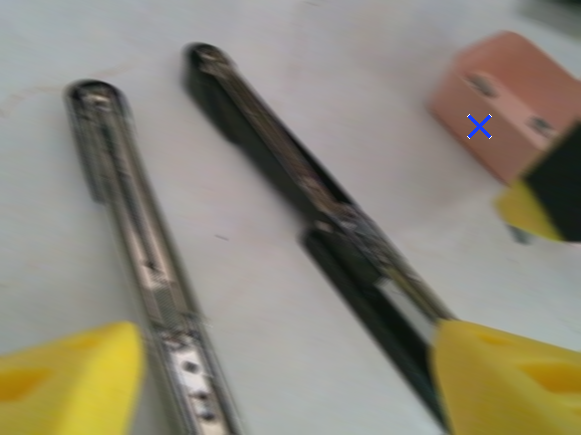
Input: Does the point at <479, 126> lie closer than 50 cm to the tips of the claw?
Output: yes
